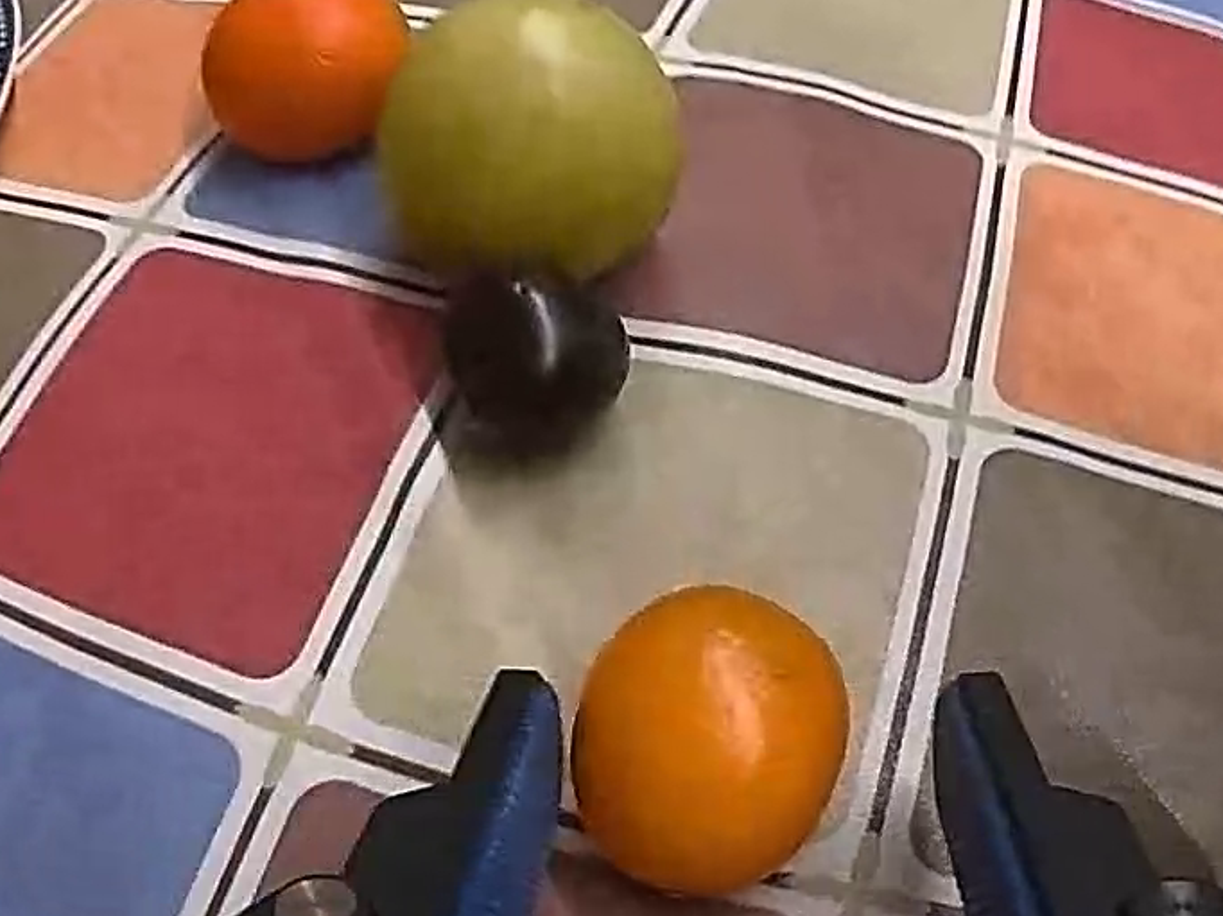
**Question:** So the gripper opens to 0.053 m. Is the dark fruit at [535, 348] too wide for it? True or false?
**Answer:** False.

**Question:** Take the dark fruit at [535, 348] as the reference point: in the frame, is the yellow-green fruit at [524, 146] up or down from it?
**Answer:** Up.

